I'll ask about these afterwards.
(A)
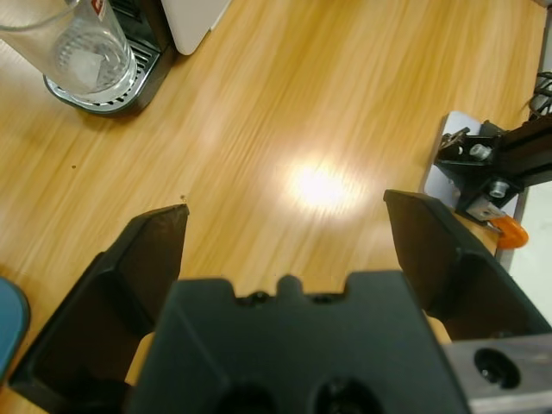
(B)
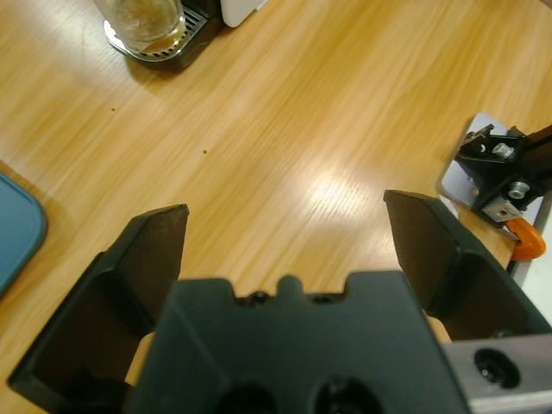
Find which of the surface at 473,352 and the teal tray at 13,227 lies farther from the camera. The teal tray at 13,227
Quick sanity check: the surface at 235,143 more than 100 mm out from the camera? Yep
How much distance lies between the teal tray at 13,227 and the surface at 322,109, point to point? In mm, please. Approximately 316 mm
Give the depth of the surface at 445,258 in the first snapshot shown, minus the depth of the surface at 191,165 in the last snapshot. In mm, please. -174 mm
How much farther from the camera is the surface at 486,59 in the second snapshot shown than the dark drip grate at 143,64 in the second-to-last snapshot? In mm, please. 88 mm
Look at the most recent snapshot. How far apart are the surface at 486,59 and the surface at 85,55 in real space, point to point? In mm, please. Approximately 459 mm
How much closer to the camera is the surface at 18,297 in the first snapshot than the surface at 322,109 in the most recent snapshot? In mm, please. 71 mm
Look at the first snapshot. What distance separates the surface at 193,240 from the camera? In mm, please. Approximately 237 mm
